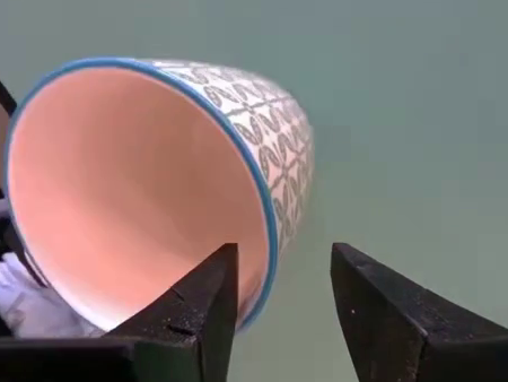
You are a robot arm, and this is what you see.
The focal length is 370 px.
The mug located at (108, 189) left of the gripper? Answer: Yep
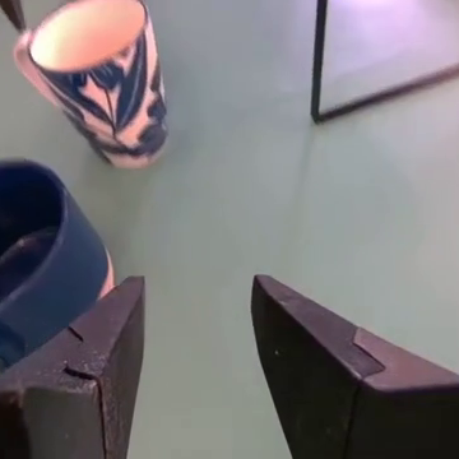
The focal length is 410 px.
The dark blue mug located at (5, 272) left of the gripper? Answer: Yep
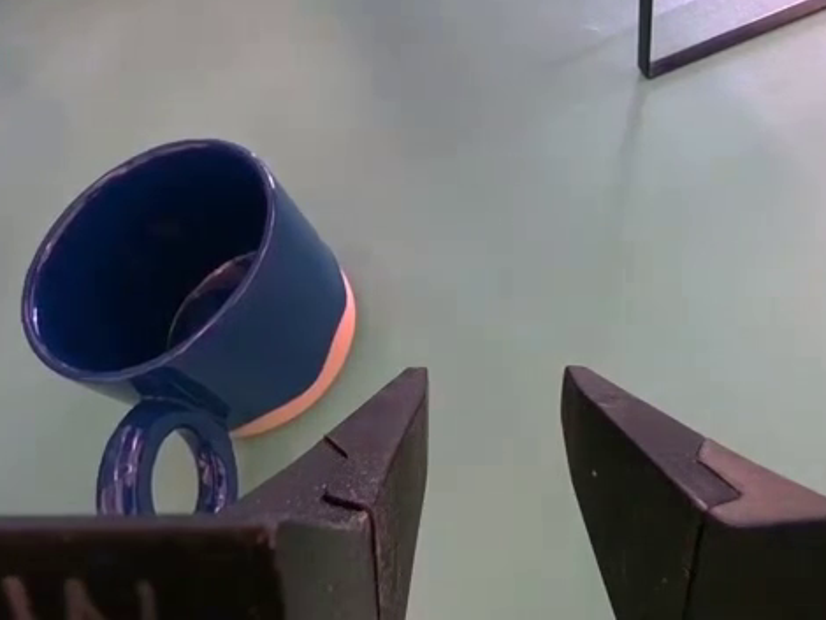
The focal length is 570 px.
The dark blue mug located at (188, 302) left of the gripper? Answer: Yep
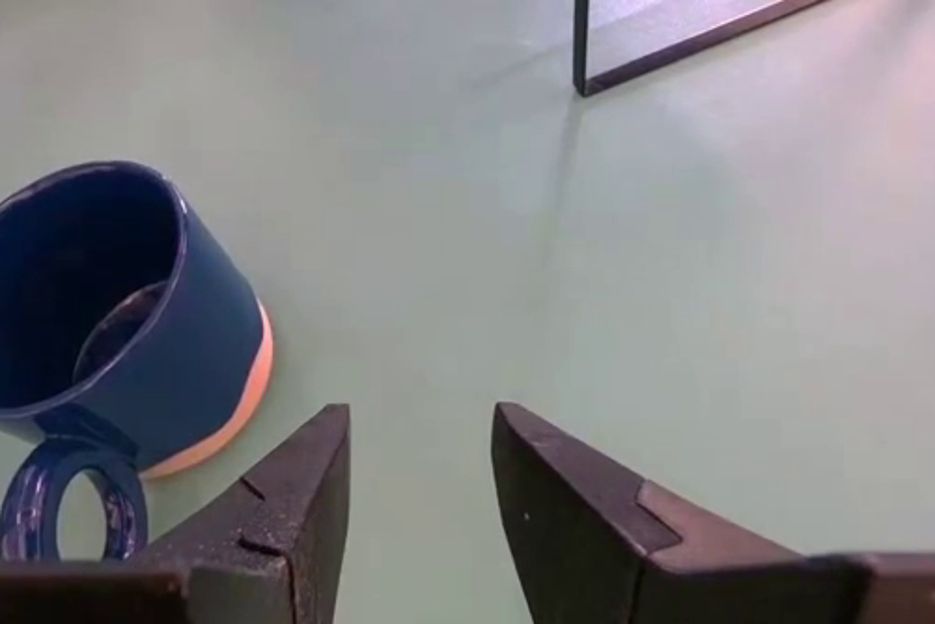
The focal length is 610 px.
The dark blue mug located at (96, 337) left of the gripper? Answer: Yep
